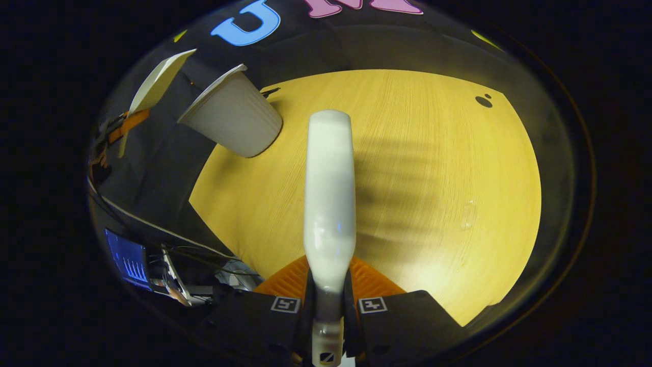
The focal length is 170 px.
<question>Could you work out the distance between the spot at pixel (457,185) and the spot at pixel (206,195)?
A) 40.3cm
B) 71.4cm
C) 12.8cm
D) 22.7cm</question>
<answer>B) 71.4cm</answer>
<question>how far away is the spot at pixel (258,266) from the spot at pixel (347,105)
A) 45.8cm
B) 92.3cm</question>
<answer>A) 45.8cm</answer>
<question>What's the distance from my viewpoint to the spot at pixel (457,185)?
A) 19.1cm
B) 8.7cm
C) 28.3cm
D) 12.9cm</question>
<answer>A) 19.1cm</answer>
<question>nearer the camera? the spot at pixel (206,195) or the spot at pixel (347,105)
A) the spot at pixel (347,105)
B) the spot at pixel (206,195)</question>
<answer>A) the spot at pixel (347,105)</answer>
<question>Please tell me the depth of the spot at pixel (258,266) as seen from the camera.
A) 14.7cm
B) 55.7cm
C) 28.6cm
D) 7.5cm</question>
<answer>C) 28.6cm</answer>
